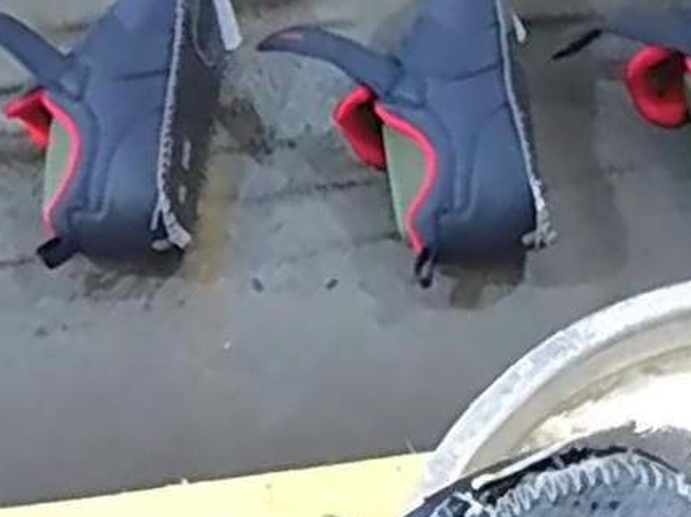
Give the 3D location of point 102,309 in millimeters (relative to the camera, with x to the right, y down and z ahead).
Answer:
(-138, 29, 631)

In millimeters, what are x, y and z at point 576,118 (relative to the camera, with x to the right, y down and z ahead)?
(144, -88, 682)

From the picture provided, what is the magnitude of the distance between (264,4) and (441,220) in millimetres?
255

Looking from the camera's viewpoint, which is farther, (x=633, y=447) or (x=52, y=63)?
(x=52, y=63)

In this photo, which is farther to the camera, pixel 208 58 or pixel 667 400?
pixel 208 58

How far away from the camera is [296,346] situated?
0.60 meters

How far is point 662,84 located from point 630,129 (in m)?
0.03

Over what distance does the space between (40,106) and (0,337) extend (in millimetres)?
137

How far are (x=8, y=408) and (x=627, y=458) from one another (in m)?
0.41

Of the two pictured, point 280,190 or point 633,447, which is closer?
point 633,447

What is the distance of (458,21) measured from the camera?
63.6 centimetres

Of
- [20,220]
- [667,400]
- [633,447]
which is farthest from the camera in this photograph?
[20,220]

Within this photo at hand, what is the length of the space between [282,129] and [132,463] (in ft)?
0.78

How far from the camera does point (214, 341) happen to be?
2.001ft

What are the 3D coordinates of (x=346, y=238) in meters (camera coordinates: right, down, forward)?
(0.001, -0.012, 0.645)

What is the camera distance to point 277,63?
2.373 ft

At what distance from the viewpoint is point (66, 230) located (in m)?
0.61

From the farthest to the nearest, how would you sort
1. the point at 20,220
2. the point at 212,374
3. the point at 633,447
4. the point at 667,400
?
1. the point at 20,220
2. the point at 212,374
3. the point at 667,400
4. the point at 633,447

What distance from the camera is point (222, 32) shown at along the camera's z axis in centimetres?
73.7

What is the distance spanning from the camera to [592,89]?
2.266ft

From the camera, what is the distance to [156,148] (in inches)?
23.85

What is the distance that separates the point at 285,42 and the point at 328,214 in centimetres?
11.1

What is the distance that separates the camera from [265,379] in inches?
23.29
